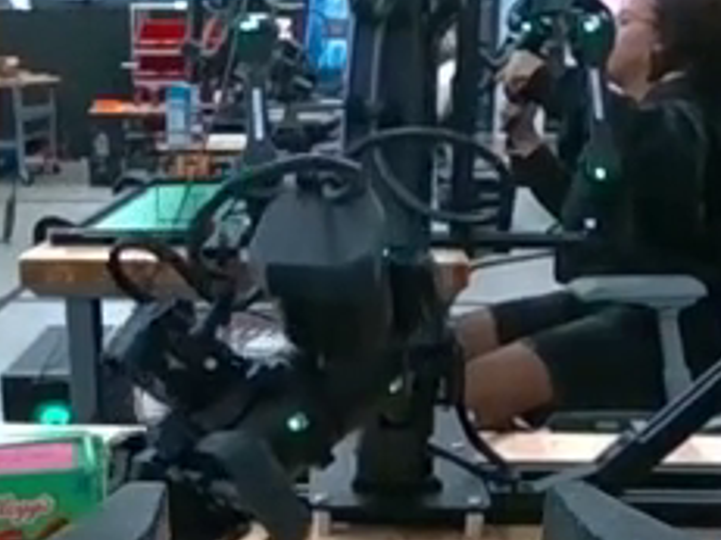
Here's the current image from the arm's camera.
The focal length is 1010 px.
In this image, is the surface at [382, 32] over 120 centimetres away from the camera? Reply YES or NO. NO
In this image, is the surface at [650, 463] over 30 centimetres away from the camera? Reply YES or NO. YES
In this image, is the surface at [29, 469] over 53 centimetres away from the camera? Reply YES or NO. NO
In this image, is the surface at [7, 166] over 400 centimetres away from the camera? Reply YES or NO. YES
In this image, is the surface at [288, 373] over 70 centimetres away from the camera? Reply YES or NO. NO
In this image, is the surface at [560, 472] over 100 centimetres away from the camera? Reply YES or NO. NO
